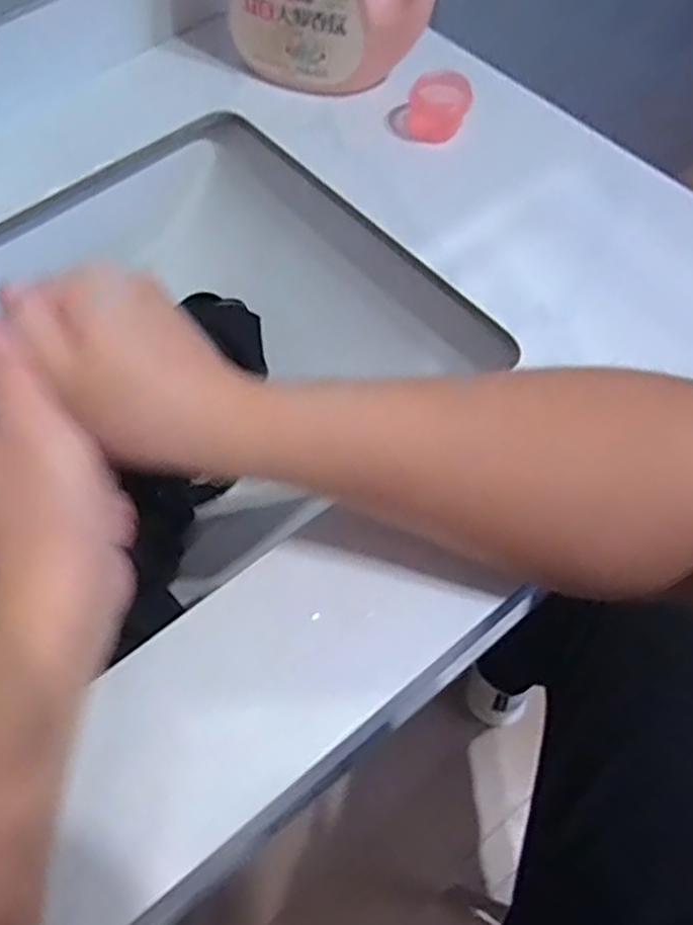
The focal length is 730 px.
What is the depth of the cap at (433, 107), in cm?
50.9
